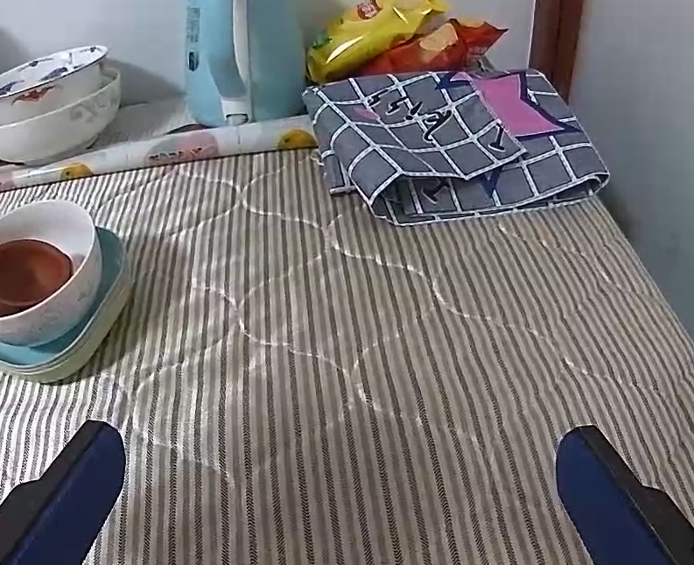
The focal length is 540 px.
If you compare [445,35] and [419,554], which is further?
[445,35]

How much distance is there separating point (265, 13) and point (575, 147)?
346 mm

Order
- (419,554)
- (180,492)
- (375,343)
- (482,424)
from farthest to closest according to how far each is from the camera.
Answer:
(375,343) > (482,424) > (180,492) > (419,554)

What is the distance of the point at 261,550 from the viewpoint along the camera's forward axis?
10.83 inches

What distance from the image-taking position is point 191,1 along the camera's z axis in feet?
1.698

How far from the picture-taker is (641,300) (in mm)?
406

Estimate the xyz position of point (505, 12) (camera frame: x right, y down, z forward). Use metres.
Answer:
(0.230, -0.389, 0.688)

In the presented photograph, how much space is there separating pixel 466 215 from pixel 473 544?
0.294m

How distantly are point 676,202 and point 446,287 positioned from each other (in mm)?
332

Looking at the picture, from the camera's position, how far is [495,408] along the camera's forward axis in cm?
33.8

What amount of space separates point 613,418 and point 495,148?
28.4 centimetres

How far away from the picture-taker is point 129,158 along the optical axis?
0.536m

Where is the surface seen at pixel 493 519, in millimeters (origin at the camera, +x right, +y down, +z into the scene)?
(85, 138, 284)

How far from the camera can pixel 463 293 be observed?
0.413m

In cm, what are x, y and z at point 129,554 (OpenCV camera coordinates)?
(-12.6, 15.9, 26.7)

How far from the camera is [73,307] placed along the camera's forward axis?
338 mm

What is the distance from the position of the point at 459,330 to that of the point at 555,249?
0.461 feet

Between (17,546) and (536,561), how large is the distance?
279 mm

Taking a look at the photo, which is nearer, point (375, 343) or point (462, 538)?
point (462, 538)

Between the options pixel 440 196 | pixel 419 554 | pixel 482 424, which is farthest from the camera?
pixel 440 196

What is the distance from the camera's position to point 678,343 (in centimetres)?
37.1

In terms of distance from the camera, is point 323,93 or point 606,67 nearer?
point 323,93

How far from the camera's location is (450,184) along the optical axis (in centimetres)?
49.1
